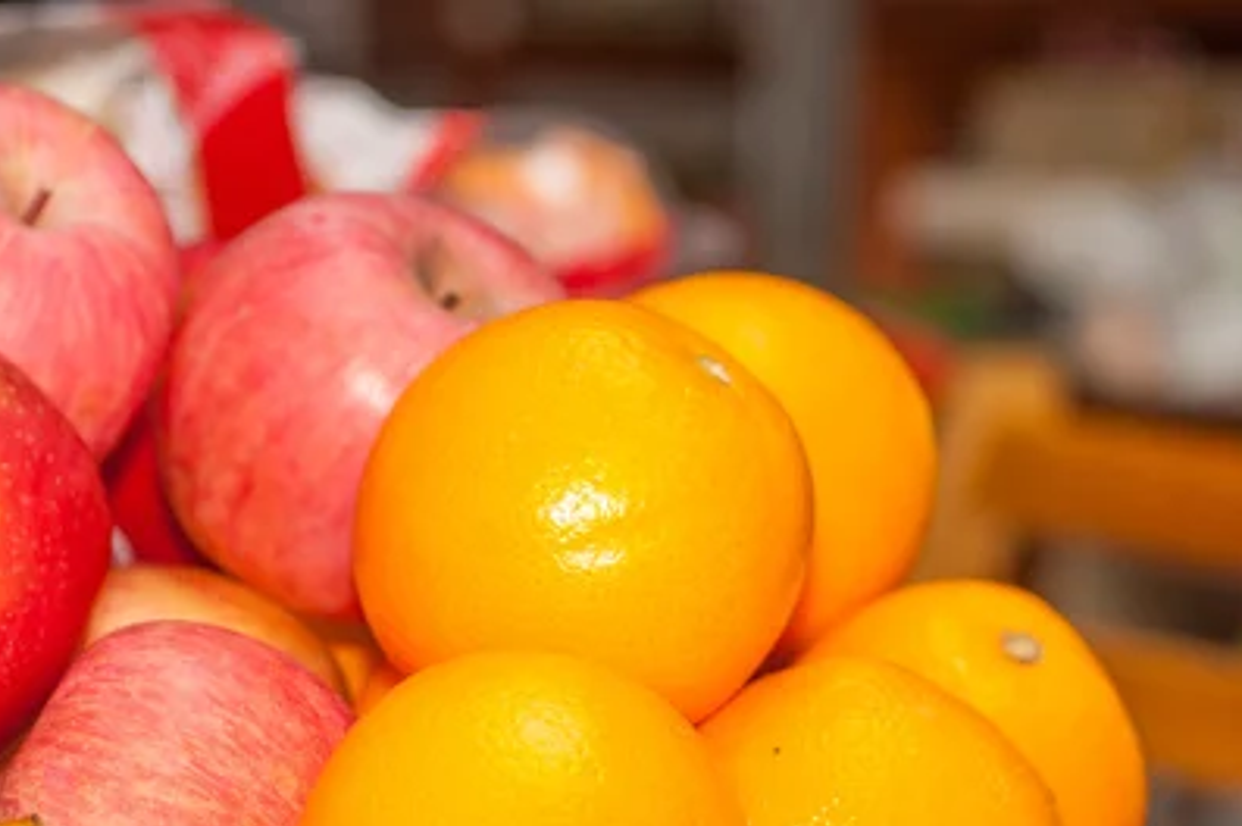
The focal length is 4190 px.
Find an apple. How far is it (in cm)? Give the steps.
Location: (317, 373)
Endpoints: (208, 555), (423, 201)
Span in the image = √((423 - 208)² + (555 - 201)²) = 414 px
Real span ≈ 7.7 cm
Distance = focal length · real span / span in the image = 4190 · 7.7 / 414 = 77.9 cm
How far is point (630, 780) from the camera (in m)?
0.690
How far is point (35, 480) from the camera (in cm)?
72.9
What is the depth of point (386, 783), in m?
0.691
